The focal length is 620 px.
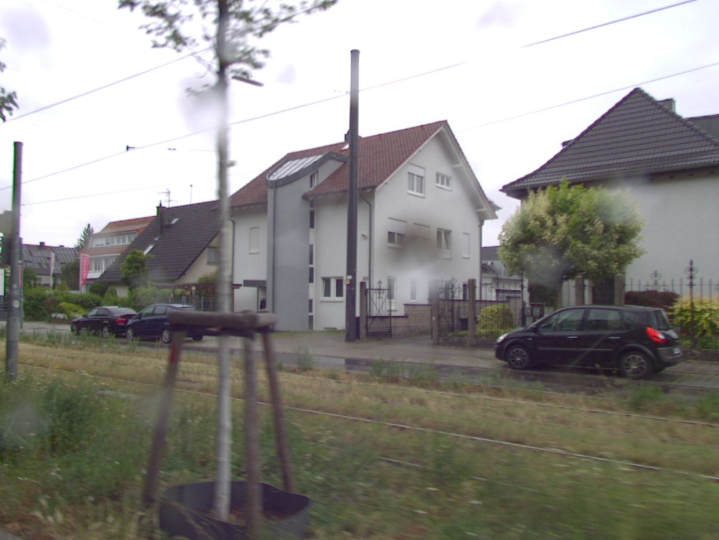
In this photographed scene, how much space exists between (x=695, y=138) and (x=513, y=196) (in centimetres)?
727

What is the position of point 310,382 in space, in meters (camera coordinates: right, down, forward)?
(-0.95, 2.09, 11.70)

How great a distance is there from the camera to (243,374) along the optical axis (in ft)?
41.0

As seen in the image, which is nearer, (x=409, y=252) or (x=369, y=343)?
(x=369, y=343)

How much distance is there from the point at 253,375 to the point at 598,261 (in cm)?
1365

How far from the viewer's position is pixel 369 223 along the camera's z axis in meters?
30.2

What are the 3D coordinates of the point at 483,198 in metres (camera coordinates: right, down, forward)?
(7.45, -4.17, 37.97)

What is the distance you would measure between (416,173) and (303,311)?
9423 millimetres

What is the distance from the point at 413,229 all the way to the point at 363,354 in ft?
47.3

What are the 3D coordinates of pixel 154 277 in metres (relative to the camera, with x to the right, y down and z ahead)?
(-13.77, 0.46, 40.50)

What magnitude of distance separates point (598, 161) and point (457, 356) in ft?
42.7

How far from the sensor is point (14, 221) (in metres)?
8.55

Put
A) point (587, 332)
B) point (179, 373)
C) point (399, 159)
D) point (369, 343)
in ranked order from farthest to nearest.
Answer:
point (399, 159) > point (369, 343) > point (587, 332) > point (179, 373)

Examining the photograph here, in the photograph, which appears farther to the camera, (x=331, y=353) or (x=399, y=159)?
(x=399, y=159)

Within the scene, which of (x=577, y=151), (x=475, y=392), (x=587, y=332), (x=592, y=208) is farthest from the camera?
(x=577, y=151)

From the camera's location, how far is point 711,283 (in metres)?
24.0

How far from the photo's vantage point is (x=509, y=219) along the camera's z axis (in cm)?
2310

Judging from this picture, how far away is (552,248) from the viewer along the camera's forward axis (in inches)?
916

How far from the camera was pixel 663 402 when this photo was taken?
9.36 m

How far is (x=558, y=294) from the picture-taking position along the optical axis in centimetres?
2645

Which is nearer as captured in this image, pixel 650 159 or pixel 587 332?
pixel 587 332

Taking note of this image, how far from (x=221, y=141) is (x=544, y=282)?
24453mm

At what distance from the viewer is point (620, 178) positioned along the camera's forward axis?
84.4ft
